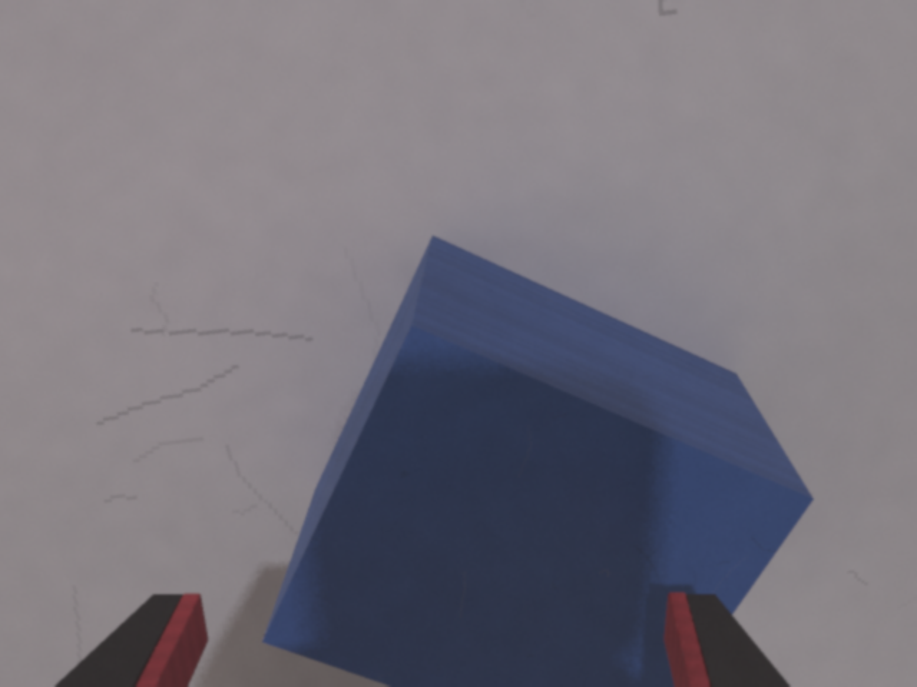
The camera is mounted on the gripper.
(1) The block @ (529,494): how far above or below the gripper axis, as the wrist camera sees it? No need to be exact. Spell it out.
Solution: up by eleven millimetres
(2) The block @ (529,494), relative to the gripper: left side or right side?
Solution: right
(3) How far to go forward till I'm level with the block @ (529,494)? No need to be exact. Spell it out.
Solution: twelve millimetres
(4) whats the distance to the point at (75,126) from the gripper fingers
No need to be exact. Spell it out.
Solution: one hundred millimetres
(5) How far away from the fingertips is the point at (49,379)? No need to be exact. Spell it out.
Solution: ninety-three millimetres
